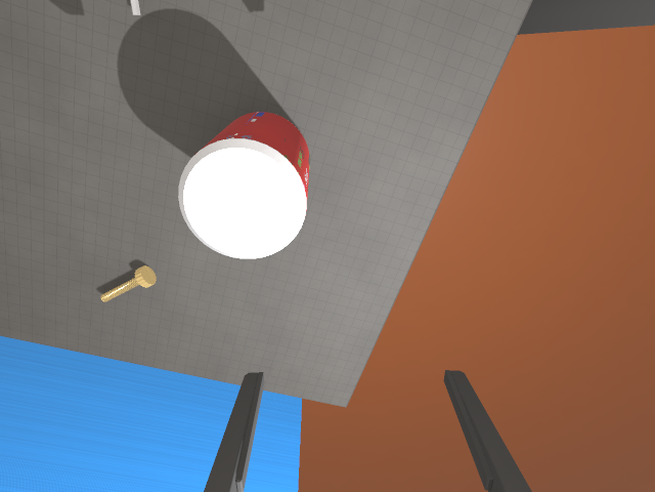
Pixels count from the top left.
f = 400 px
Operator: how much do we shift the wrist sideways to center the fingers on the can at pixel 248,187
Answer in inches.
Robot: Left: 2 inches
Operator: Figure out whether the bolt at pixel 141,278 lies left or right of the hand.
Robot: Left
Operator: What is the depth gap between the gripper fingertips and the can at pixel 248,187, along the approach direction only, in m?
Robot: About 0.10 metres
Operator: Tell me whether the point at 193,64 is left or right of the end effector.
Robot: Left
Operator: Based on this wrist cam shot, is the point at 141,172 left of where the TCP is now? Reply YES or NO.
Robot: YES
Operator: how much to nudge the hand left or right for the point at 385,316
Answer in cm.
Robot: Right: 5 centimetres
